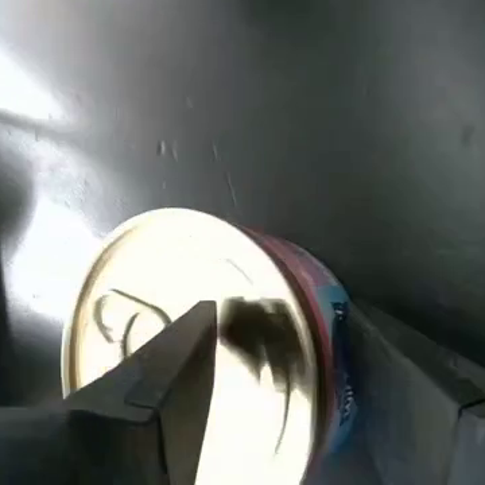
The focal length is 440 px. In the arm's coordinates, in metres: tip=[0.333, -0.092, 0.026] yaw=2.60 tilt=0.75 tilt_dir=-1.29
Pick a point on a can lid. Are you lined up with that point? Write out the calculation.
Can lid: pixel (196, 264)
Spot straight below the gripper: (285, 323)
Gap right in the image ≈ -0.018 m
Gap up in the image ≈ 0.015 m
Image right, in the arm's axes = (cos(yaw), sin(yaw)) = (cos(2.60), sin(2.60)) = (-0.857, 0.516)
Image up, in the arm's axes = (-sin(yaw), cos(yaw)) = (-0.516, -0.857)
Move = gap right * image right + gap up * image up = -0.018 * (-0.857, 0.516) + 0.015 * (-0.516, -0.857) = (0.008, -0.022) m
Goal = tip + move = (0.333, -0.092) + (0.008, -0.022) = (0.341, -0.114) m
Length of the move = sqrt(0.008^2 + (-0.022)^2) = 0.023 m
Lined up (within 0.02 m)? 0.023 >= 0.02, so no
